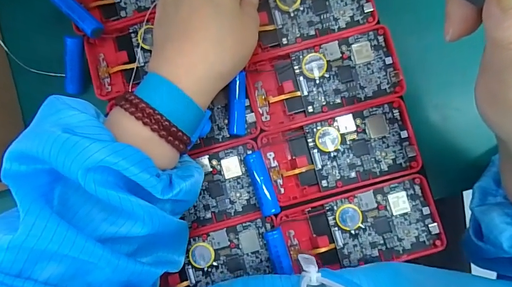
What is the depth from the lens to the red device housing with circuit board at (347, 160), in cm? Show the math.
Edges: (268, 170), (413, 131)
Physical span parallel to the image plane ≈ 12.3 cm
Apparent span = √((413 − 268)² + (170 − 131)²) = 150 px
Focal length ≈ 340 px
Distance from the camera = focal length × physical span ÷ apparent span = 340 × 12.3 ÷ 150 = 27.9 cm
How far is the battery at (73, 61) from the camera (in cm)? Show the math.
Edges: (74, 35), (75, 95)
Physical span parallel to the image plane ≈ 5.3 cm
Apparent span = √((75 − 74)² + (95 − 35)²) = 60 px
Distance from the camera = focal length × physical span ÷ apparent span = 340 × 5.3 ÷ 60 = 30.0 cm
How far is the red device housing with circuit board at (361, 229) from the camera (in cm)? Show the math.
Edges: (288, 251), (437, 209)
Physical span parallel to the image plane ≈ 12.4 cm
Apparent span = √((437 − 288)² + (251 − 209)²) = 155 px
Distance from the camera = focal length × physical span ÷ apparent span = 340 × 12.4 ÷ 155 = 27.2 cm
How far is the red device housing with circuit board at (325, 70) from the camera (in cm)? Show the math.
Edges: (248, 97), (397, 57)
Physical span parallel to the image plane ≈ 12.8 cm
Apparent span = √((397 − 248)² + (97 − 57)²) = 154 px
Distance from the camera = focal length × physical span ÷ apparent span = 340 × 12.8 ÷ 154 = 28.3 cm
